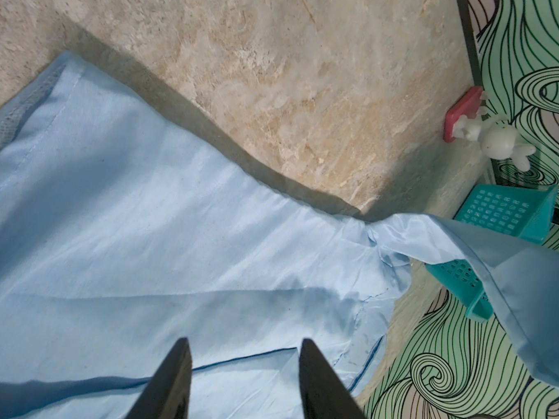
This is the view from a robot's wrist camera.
In the plane perpendicular to the gripper's axis, the tool must move to align with the red block at column 460, row 109 by 11.8 inches right and 0.5 inches up.
The white rabbit figurine at column 501, row 143 sits 16.0 inches from the gripper's fingertips.
The fingertips would come level with the red block at column 460, row 109 after a forward move of 12.5 inches.
